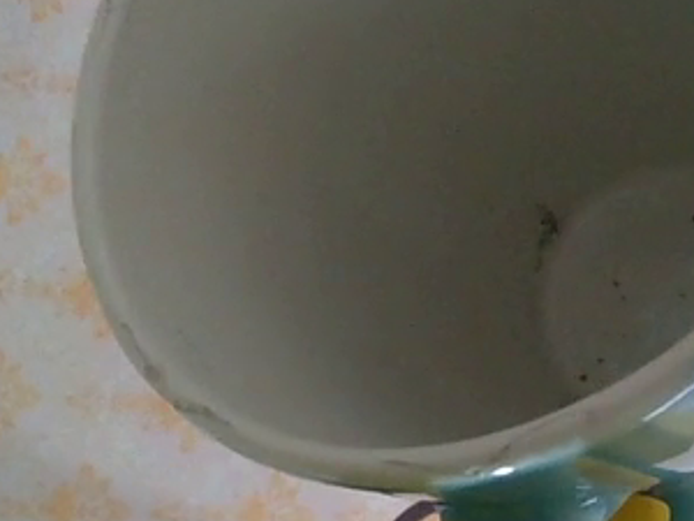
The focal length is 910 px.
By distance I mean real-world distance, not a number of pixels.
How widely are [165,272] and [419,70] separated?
5.4cm

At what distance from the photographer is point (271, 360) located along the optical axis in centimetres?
11.2

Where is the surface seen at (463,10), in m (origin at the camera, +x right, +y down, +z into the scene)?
(0.017, -0.037, 0.135)

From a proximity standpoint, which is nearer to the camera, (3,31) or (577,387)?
(577,387)

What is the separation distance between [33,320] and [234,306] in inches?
21.97

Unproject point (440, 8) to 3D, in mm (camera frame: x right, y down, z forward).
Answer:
(14, -37, 134)

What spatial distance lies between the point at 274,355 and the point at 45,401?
1.824ft

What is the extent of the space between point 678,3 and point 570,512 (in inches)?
3.08

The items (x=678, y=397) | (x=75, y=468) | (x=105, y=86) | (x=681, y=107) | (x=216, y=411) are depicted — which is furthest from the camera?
(x=75, y=468)

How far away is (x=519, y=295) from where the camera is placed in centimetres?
14.8

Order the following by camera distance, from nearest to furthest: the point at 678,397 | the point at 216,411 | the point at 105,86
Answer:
the point at 678,397 < the point at 216,411 < the point at 105,86

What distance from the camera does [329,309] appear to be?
127mm

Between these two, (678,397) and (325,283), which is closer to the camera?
(678,397)

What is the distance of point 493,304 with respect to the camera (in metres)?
0.145

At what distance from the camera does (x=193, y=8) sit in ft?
0.392

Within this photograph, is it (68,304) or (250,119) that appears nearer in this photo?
(250,119)

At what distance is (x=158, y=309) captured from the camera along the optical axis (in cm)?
10.0

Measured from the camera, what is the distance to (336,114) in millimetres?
135

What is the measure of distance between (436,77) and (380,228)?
2.4cm

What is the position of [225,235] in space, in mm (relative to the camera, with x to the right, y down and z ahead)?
(-15, -3, 120)

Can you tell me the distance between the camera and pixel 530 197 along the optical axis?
5.87 inches

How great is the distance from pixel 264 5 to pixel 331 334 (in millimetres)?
45

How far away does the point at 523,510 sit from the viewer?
7.5cm
